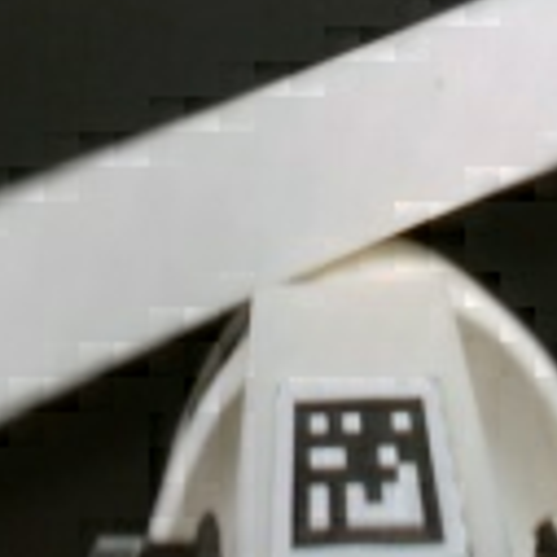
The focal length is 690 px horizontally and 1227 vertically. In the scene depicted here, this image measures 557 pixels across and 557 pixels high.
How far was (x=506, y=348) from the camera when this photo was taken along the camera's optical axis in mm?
123

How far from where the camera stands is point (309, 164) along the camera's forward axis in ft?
0.421

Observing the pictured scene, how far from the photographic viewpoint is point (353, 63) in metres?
0.127

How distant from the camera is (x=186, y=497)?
4.57 inches

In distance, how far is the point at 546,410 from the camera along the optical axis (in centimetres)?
12.8

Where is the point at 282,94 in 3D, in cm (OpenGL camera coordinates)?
(0.1, 1.9, -12.7)

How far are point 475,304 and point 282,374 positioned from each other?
0.127 feet

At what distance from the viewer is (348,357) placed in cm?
10.4

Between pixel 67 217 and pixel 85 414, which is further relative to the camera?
pixel 85 414

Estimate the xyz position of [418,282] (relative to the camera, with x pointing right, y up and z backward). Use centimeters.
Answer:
(2.4, 0.0, -11.6)

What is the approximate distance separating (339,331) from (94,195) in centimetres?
4.9

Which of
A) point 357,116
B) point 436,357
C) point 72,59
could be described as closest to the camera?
point 436,357

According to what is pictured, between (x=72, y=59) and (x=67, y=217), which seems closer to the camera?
(x=67, y=217)

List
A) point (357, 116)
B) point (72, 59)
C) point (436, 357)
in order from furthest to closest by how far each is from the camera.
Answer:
1. point (72, 59)
2. point (357, 116)
3. point (436, 357)

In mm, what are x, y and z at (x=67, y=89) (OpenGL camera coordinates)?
(-46, 24, -157)

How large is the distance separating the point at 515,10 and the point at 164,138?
67 millimetres

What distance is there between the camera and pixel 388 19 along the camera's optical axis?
156mm

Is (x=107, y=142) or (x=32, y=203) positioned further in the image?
(x=107, y=142)

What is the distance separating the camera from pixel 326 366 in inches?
4.06

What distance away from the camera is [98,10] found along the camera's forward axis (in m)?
0.155

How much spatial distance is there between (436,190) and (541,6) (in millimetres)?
28

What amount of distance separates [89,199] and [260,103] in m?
0.032
